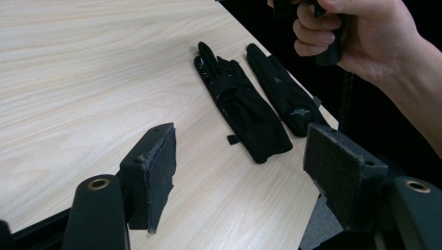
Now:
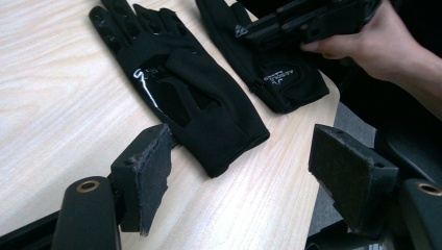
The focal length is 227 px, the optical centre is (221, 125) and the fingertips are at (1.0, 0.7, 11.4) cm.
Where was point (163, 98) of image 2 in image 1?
[232, 113]
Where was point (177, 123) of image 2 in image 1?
[240, 129]
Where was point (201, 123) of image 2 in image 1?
[253, 131]
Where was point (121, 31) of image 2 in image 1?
[211, 72]
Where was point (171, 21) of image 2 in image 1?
[237, 68]
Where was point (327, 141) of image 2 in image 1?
[321, 139]
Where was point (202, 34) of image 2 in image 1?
[253, 78]
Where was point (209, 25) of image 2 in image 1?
[257, 72]
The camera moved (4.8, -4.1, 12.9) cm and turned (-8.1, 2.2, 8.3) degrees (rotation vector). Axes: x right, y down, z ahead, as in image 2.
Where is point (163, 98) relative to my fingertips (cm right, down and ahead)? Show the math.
In image 1: (232, 113)
Lens distortion: small
With the camera's turn undone = (232, 113) rotated by (8.1, -2.2, -8.3) degrees = (219, 80)
Disparity in x = 219 - 163 = 56 px
Pixels from centre = 219 - 221 = -2 px
Depth = (focal length · move right - pixels from centre · move ahead) / disparity = (227 · 4.8 - (-2) · 12.9) / 56 = (1089.6 - (-25.8)) / 56 = 1115.4 / 56 = 19.9 cm
Right of the camera = (x - centre x) · depth / focal length = (163 - 221) · 19.9 / 227 = -5.1 cm
Down from the camera = (y - centre y) · depth / focal length = (98 - 125) · 19.9 / 227 = -2.4 cm
From the fingertips = (right, down, depth) - fingertips = (-5.1, -2.4, 19.9) - (1.0, 0.7, 11.4) = (-6.1, -3.1, 8.5) cm
Would closing now pinch that exact spot? no
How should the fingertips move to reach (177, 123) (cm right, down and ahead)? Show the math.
In image 1: (240, 129)
Lens distortion: small
With the camera's turn undone = (240, 129) rotated by (8.1, -2.2, -8.3) degrees = (229, 95)
Disparity in x = 229 - 177 = 52 px
Pixels from centre = 229 - 221 = 8 px
Depth = (focal length · move right - pixels from centre · move ahead) / disparity = (227 · 4.8 - 8 · 12.9) / 52 = (1089.6 - 103.2) / 52 = 986.4 / 52 = 19.0 cm
Right of the camera = (x - centre x) · depth / focal length = (177 - 221) · 19.0 / 227 = -3.7 cm
Down from the camera = (y - centre y) · depth / focal length = (123 - 125) · 19.0 / 227 = -0.2 cm
From the fingertips = (right, down, depth) - fingertips = (-3.7, -0.2, 19.0) - (1.0, 0.7, 11.4) = (-4.7, -0.9, 7.6) cm
Would closing now pinch that exact spot? no
